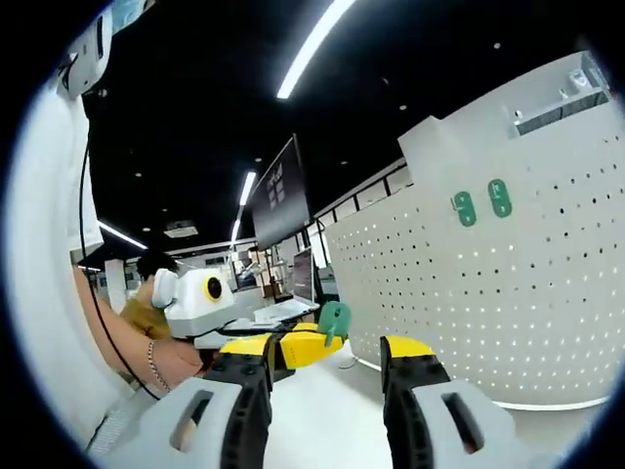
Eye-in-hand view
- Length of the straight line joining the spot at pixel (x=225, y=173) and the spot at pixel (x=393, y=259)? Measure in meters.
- 3.34 metres
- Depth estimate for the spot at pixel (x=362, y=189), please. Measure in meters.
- 4.35 metres
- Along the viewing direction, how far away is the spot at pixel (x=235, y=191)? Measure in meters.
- 3.62 metres
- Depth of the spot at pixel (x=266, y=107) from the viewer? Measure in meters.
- 1.96 metres
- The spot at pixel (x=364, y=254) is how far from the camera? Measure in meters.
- 0.42 metres
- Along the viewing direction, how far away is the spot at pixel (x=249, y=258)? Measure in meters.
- 5.37 metres
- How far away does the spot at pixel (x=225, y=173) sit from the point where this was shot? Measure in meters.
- 2.97 metres
